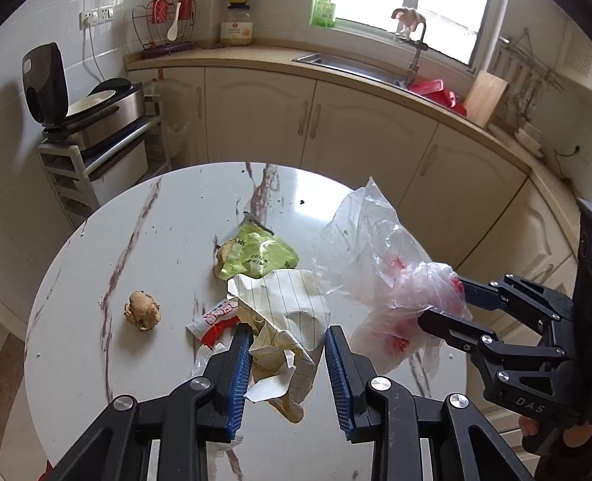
At what distance from the camera does point [105, 361] appear? [centimetres]

20.9 cm.

Point [349, 144] vs point [253, 357]: is the first one nearer the camera? Write 1 for yes and 0 for no.

0

Tell me the distance from the viewpoint to point [292, 58]. [centimetres]

Maybe 88.0 cm.

So how far away from us is point [470, 76] in this picture? [centimetres]

Point [470, 76] sits about 94.3 cm away.

Check whether the distance from the camera to point [217, 335] exceeds 40 cm. Write 1 for yes and 0 for no.

0

Estimate depth: point [404, 350]. [centimetres]

Roughly 15.2 cm from the viewpoint.

